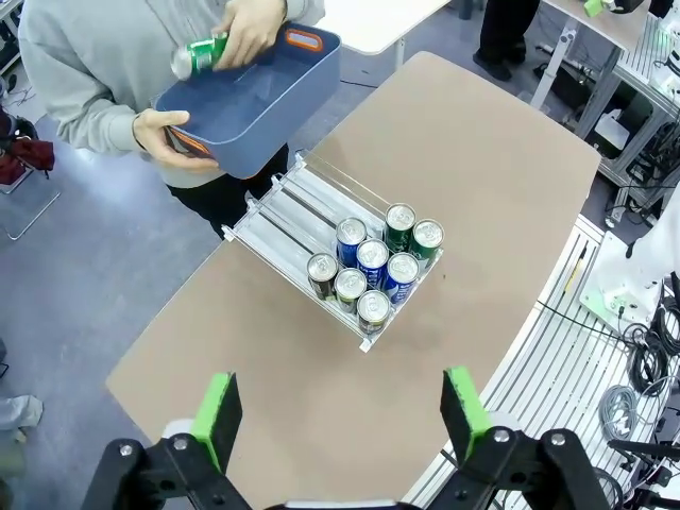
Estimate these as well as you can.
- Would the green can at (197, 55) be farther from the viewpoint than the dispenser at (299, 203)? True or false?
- False.
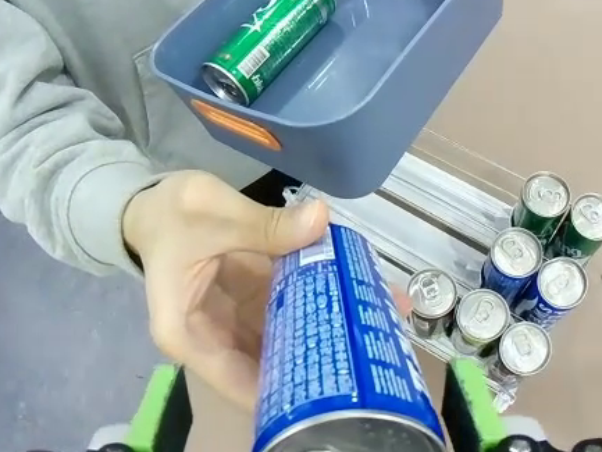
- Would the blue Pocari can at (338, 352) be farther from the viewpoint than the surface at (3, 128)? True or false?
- False.
